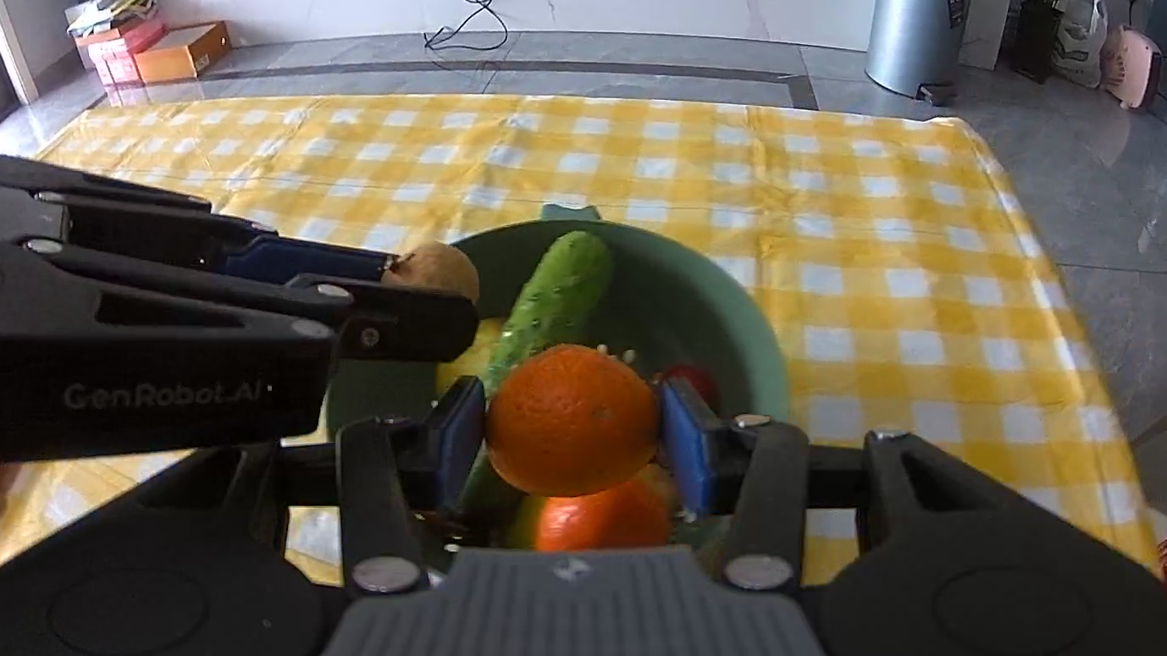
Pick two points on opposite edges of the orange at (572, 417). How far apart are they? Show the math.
Actual span ~ 3.3 cm
Edges: (572, 344), (572, 495)
Apparent span = 495 - 344 = 151 px
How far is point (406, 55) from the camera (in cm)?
171.4
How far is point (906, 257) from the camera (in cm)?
40.5
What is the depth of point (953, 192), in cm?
45.9
